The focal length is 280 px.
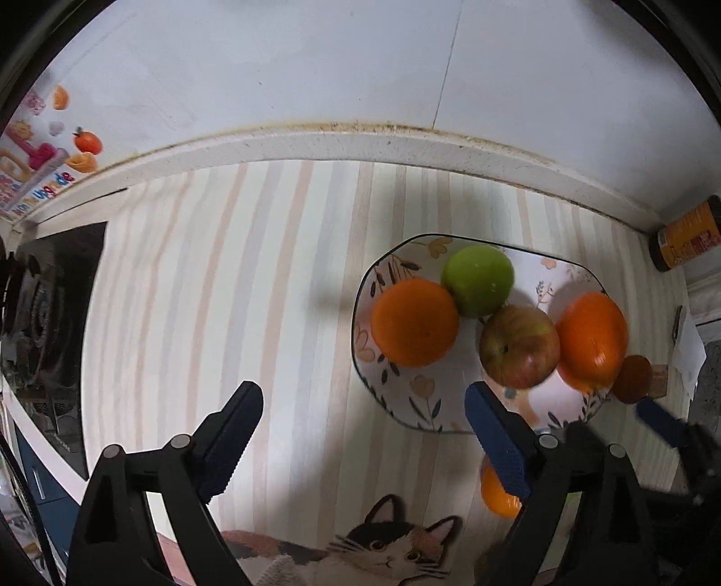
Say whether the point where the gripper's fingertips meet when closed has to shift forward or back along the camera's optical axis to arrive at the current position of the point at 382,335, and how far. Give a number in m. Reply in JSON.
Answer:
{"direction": "forward", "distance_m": 0.050}

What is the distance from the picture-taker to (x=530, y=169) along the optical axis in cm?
23.0

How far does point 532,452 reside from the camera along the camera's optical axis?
0.06m

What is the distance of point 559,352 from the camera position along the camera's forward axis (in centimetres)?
16.3

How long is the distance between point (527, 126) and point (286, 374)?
1.049ft

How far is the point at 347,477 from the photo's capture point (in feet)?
0.67

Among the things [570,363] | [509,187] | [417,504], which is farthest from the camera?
[509,187]

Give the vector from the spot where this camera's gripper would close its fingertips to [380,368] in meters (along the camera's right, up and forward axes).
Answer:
(0.014, -0.013, 0.076)

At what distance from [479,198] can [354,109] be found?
6.02 inches

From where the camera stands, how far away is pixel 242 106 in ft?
0.65

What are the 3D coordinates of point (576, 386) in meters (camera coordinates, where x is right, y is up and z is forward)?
(0.174, -0.065, 0.169)

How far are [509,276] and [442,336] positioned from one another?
7.0 centimetres

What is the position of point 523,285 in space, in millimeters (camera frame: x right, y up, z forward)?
(150, 20, 225)

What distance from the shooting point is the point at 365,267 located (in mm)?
241

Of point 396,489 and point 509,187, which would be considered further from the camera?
point 509,187

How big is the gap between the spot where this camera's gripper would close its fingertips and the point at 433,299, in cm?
7.6

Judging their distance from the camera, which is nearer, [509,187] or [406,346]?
[406,346]

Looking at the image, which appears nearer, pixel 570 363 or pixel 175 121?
pixel 570 363

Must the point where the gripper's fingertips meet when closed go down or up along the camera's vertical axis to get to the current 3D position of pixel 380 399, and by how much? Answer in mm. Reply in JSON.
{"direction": "down", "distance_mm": 32}

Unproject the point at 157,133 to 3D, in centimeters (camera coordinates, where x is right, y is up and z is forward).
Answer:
(-24.0, 20.3, 20.9)

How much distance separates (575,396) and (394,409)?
0.18 meters

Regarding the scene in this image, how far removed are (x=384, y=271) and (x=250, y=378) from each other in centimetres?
14.7

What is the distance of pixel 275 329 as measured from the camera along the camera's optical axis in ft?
0.76

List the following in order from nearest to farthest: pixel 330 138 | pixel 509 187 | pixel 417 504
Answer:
pixel 417 504 → pixel 330 138 → pixel 509 187

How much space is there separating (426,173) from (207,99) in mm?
240

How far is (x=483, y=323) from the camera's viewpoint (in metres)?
0.22

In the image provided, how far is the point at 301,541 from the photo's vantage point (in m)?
0.19
